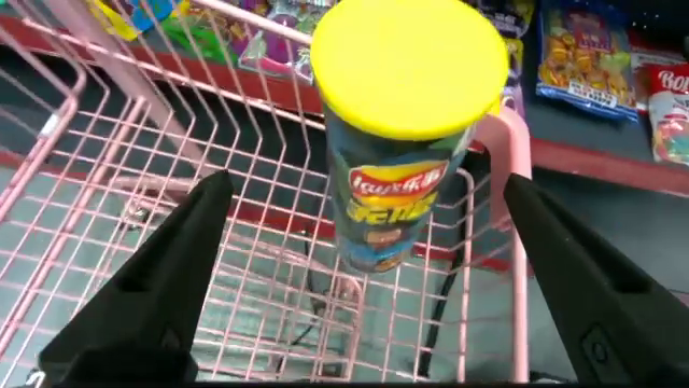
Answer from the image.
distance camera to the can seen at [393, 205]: 17 cm.
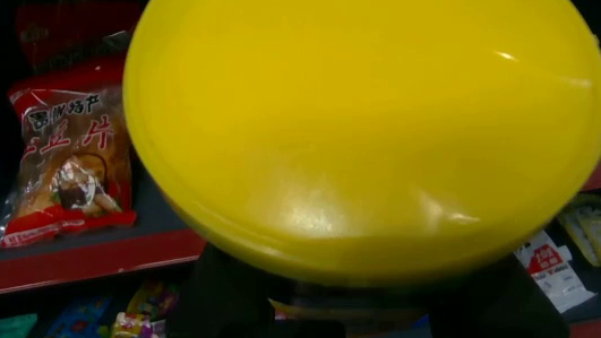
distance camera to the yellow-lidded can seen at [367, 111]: 6 cm.
